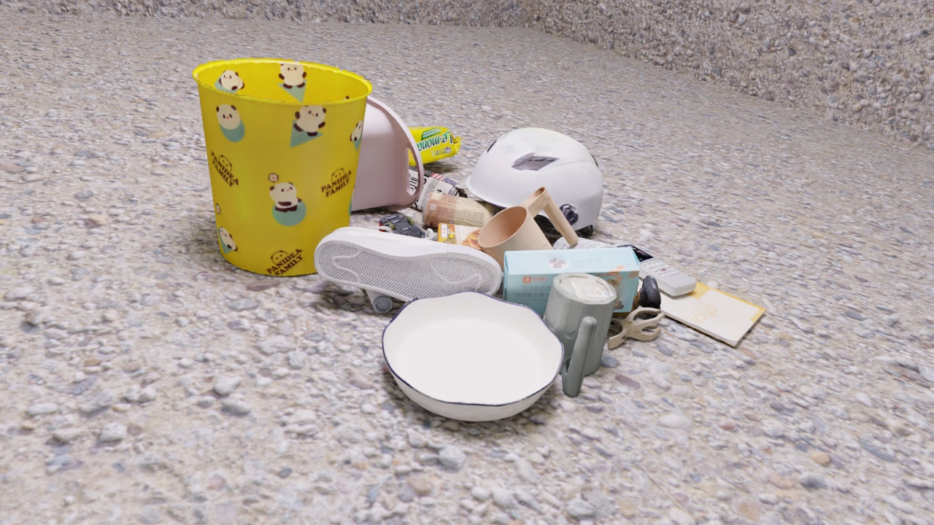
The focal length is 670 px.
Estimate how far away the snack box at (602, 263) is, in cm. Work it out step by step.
Edges: (502, 283), (638, 280)
Actual size ≈ 18.0 cm
Apparent size = √((638 - 502)² + (283 - 280)²) = 136 px
Distance = focal length · actual size / apparent size = 670 · 18.0 / 136 = 88.7 cm
